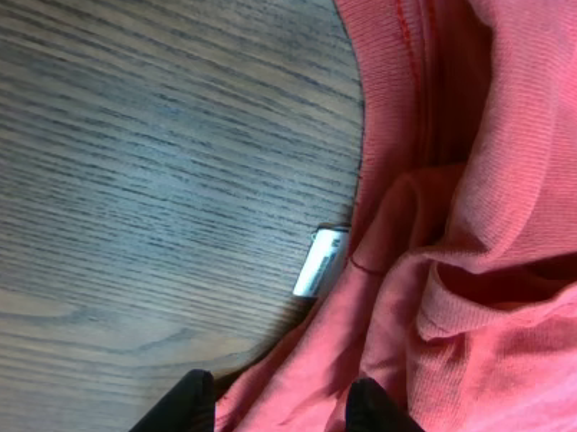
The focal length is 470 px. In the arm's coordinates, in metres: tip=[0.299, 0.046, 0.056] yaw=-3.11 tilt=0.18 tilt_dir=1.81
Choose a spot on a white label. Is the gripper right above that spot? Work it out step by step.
White label: at (322, 266)
Spot straight below the gripper: (274, 212)
Gap right in the image ≈ 0.016 m
Gap up in the image ≈ -0.023 m
Image right, in the arm's axes = (cos(yaw), sin(yaw)) = (cos(-3.11), sin(-3.11)) = (-1.000, -0.032)
Image up, in the arm's axes = (-sin(yaw), cos(yaw)) = (0.032, -1.000)
Move = gap right · image right + gap up · image up = 0.016 · (-1.000, -0.032) + (-0.023) · (0.032, -1.000) = (-0.017, 0.022) m
Goal = tip + move = (0.299, 0.046) + (-0.017, 0.022) = (0.282, 0.068) m
Distance to move = √((-0.017)² + 0.022²) = 0.028 m
Lined up (within 0.02 m)? 0.028 ≥ 0.02, so no
